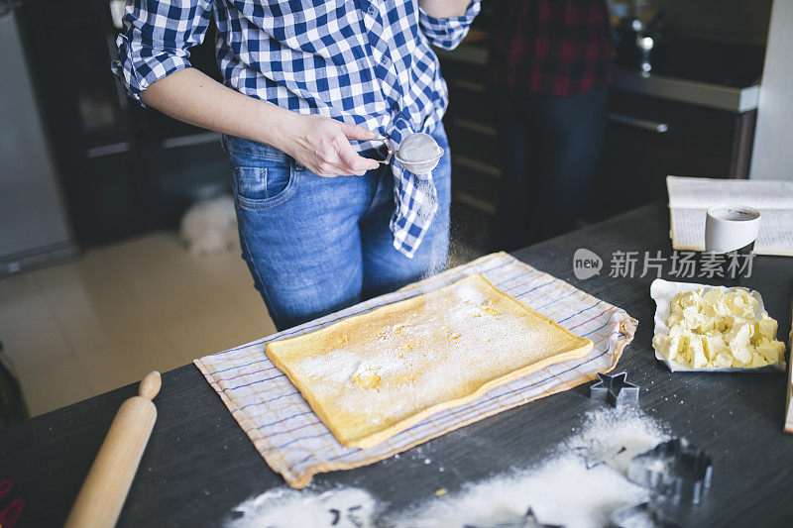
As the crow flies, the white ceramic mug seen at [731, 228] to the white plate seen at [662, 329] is 0.25 m.
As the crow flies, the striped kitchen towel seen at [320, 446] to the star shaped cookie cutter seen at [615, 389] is 0.40 m.
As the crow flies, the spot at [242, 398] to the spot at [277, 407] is 0.05 m.
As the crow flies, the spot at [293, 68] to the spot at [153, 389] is 0.52 m.
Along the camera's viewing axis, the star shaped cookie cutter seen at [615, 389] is 1.29 m out.
